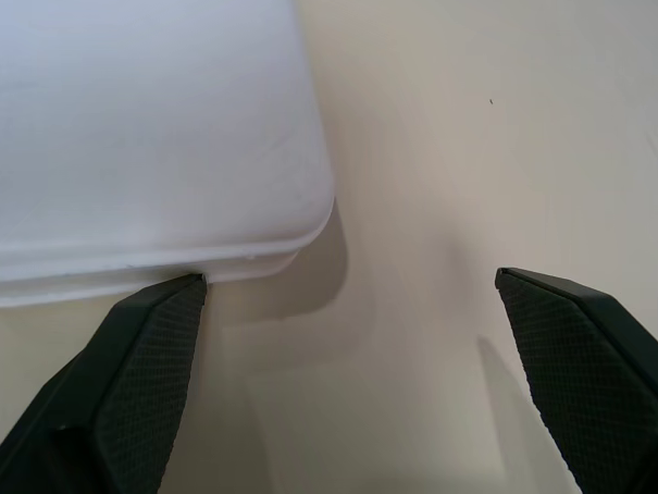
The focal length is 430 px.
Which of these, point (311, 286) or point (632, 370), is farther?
point (311, 286)

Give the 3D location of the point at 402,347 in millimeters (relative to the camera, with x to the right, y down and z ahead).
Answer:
(19, 26, 111)

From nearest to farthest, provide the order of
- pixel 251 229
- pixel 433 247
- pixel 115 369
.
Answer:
pixel 115 369
pixel 251 229
pixel 433 247

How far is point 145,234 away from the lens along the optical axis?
0.079 meters

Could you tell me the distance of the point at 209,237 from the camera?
0.082 metres

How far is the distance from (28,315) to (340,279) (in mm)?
72

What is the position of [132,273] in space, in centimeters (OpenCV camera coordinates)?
(-3.9, 0.5, 8.4)

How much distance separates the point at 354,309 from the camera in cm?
11.1

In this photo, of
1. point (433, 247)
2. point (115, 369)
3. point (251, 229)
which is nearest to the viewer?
point (115, 369)

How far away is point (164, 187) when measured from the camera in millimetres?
83

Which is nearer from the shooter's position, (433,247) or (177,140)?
(177,140)

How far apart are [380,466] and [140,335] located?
6.3cm

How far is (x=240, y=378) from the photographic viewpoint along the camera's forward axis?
97 millimetres

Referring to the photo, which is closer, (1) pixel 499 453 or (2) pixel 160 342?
(2) pixel 160 342

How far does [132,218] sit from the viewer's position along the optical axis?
79 mm

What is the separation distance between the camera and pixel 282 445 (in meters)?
0.094

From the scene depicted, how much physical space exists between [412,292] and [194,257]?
0.203 feet

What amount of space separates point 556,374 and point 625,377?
18 millimetres

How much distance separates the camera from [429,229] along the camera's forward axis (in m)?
0.126

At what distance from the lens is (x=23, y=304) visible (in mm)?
90

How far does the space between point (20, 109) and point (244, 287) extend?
59mm

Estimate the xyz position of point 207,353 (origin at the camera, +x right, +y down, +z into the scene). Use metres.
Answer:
(-0.028, 0.024, 0.098)
